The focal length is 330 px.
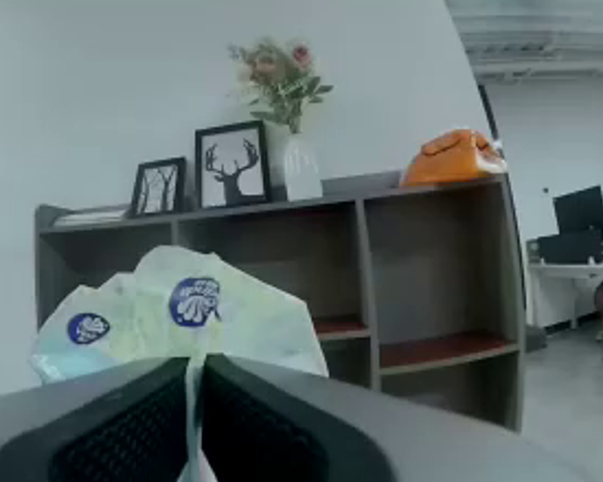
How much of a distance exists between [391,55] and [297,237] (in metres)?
0.459

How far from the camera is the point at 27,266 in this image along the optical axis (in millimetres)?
656

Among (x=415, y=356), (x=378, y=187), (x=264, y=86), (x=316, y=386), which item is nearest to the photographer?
(x=316, y=386)

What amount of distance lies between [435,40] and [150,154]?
71.6 centimetres

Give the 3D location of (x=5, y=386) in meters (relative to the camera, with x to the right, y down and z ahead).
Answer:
(-0.759, 0.436, 0.642)

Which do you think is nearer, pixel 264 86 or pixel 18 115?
pixel 264 86

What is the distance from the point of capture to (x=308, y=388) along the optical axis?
0.093m

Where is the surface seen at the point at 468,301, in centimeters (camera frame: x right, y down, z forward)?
(33.5, 12.3, 67.2)

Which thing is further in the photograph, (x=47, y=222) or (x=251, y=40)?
(x=251, y=40)

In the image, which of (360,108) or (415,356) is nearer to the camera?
(415,356)

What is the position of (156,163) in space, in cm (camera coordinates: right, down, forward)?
(-31.5, -17.1, 66.7)

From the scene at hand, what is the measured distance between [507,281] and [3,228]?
1156mm

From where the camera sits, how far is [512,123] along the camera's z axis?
8.452 ft

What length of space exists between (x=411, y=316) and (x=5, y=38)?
4.649ft

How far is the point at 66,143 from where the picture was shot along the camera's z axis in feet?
2.195

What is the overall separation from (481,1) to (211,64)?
2.235m

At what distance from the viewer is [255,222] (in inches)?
26.30

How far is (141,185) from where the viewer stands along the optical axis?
64.2cm

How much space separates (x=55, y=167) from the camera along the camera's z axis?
2.187 feet

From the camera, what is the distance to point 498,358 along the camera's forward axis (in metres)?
0.614

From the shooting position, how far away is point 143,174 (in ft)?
2.148

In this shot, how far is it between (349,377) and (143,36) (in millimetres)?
936

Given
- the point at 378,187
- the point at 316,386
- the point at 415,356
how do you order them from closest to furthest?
the point at 316,386
the point at 415,356
the point at 378,187
